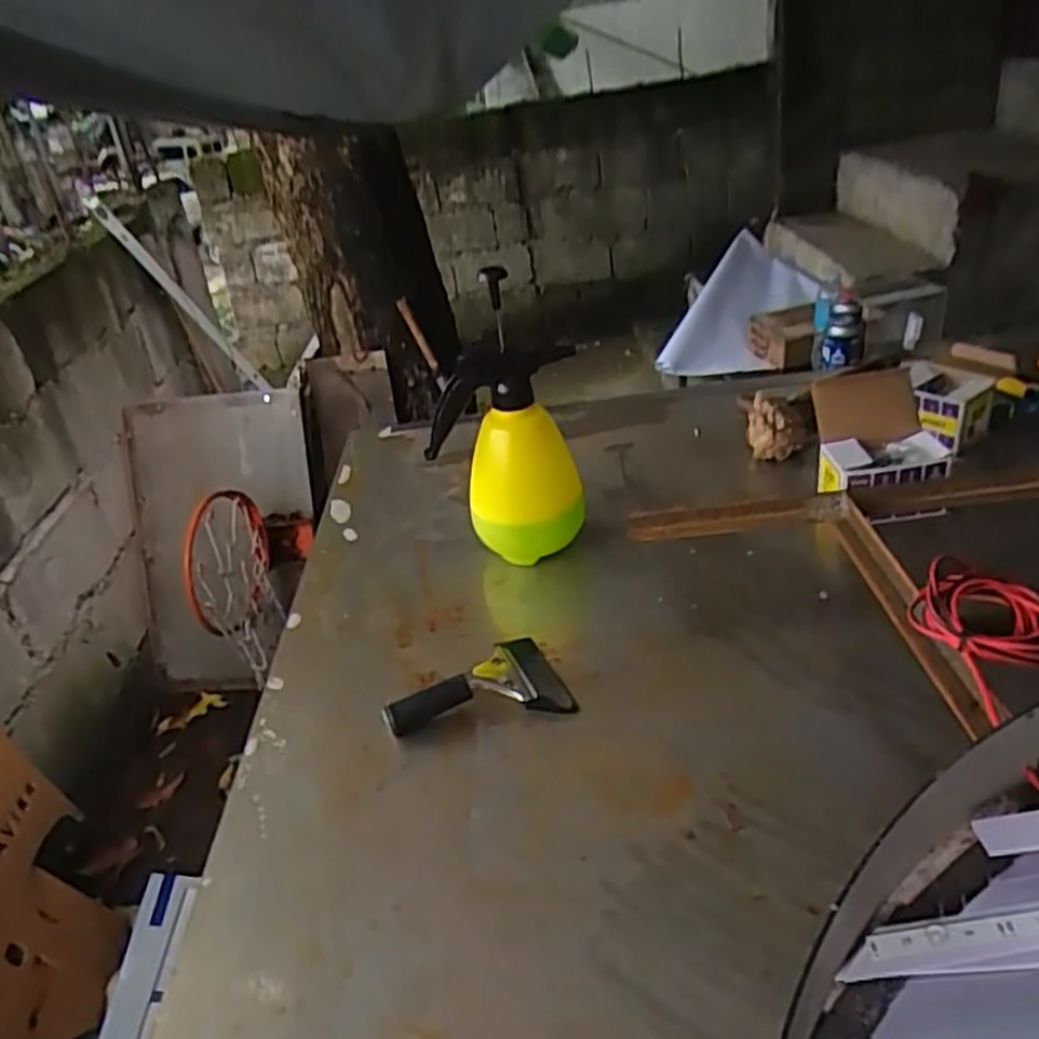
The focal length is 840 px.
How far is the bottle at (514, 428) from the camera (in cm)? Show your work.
Opposite edges: (494, 264), (514, 566)
Actual size ≈ 35.7 cm
Apparent size = √((514 - 494)² + (566 - 264)²) = 303 px
Distance = focal length · actual size / apparent size = 840 · 35.7 / 303 = 99.0 cm
